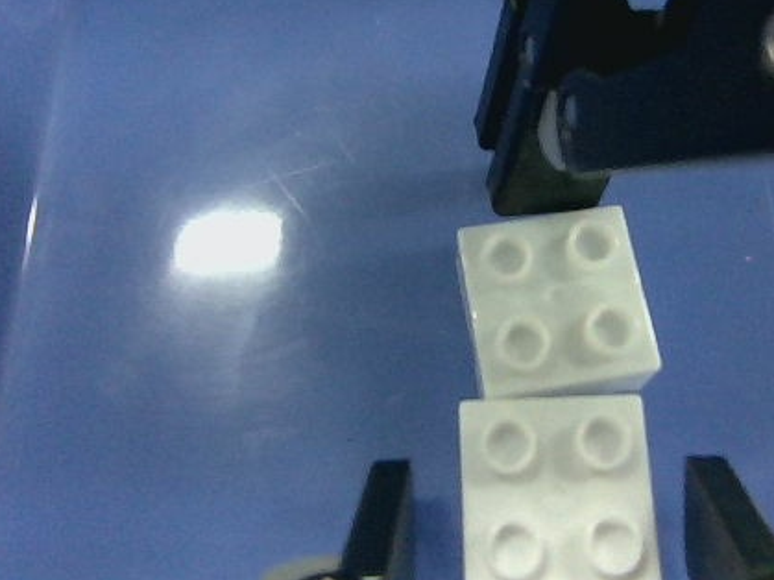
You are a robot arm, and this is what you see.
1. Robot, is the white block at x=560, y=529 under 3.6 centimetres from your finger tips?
yes
